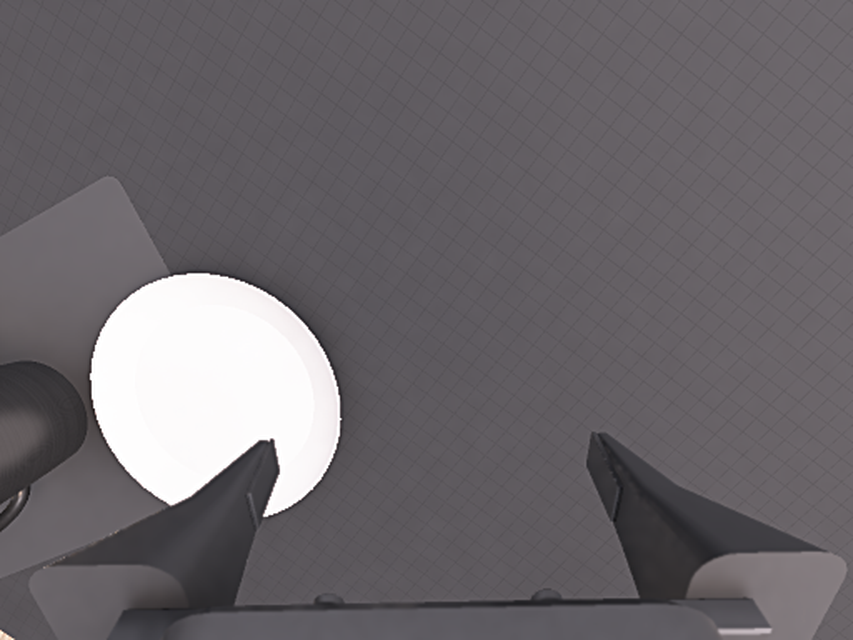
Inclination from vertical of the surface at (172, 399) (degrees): 90
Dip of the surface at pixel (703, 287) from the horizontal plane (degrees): 0
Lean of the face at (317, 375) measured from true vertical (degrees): 63
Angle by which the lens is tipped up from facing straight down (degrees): 14
